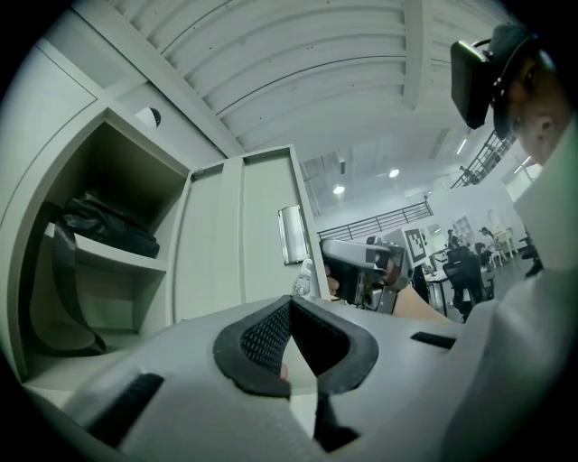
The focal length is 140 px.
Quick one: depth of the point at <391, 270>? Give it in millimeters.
161 millimeters
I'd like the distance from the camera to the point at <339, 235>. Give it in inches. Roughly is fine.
235 inches
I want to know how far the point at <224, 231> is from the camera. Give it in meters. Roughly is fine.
0.21 meters
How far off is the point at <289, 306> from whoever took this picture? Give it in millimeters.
95 millimeters
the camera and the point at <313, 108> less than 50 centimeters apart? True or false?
False
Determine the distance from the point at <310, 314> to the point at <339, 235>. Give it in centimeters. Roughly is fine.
631 centimeters
